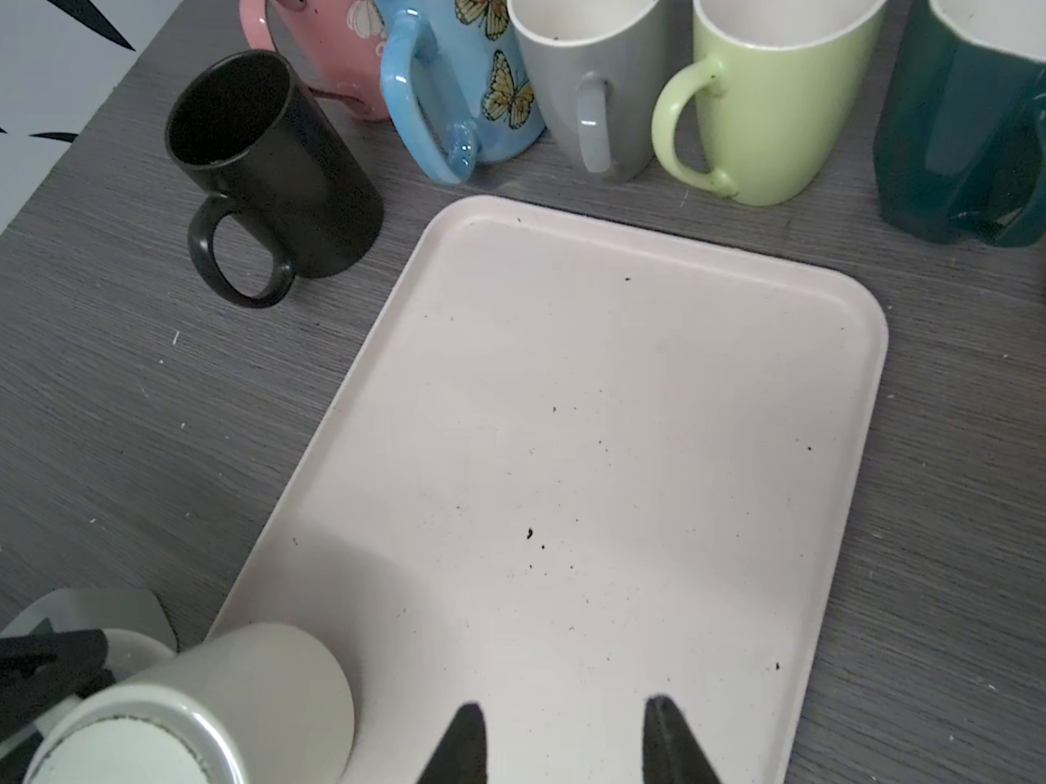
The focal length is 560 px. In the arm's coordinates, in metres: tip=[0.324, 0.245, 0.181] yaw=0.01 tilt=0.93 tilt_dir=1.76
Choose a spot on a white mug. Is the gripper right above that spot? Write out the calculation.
White mug: pixel (174, 783)
Going straight down, the gripper lands at: (668, 703)
Offset right in the picture ~ -0.149 m
Offset up in the picture ~ -0.022 m
Picture right, in the arm's axes = (cos(yaw), sin(yaw)) = (cos(0.01), sin(0.01)) = (1.000, 0.010)
Picture up, in the arm's axes = (-sin(yaw), cos(yaw)) = (-0.010, 1.000)
Move = offset right * picture right + offset up * picture up = -0.149 * (1.000, 0.010) + (-0.022) * (-0.010, 1.000) = (-0.149, -0.023) m
Target = tip + move = (0.324, 0.245) + (-0.149, -0.023) = (0.175, 0.222) m
Distance to move = sqrt((-0.149)**2 + (-0.023)**2) = 0.151 m
Lined up (within 0.02 m)? 0.151 >= 0.02, so no
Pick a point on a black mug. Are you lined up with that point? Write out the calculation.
Black mug: pixel (257, 145)
Going straight down, the gripper lands at: (668, 703)
Offset right in the picture ~ -0.186 m
Offset up in the picture ~ 0.242 m
Picture right, in the arm's axes = (cos(yaw), sin(yaw)) = (cos(0.01), sin(0.01)) = (1.000, 0.010)
Picture up, in the arm's axes = (-sin(yaw), cos(yaw)) = (-0.010, 1.000)
Move = offset right * picture right + offset up * picture up = -0.186 * (1.000, 0.010) + 0.242 * (-0.010, 1.000) = (-0.188, 0.240) m
Target = tip + move = (0.324, 0.245) + (-0.188, 0.240) = (0.136, 0.485) m
Distance to move = sqrt((-0.188)**2 + 0.240**2) = 0.305 m
Lined up (within 0.02 m)? 0.305 >= 0.02, so no
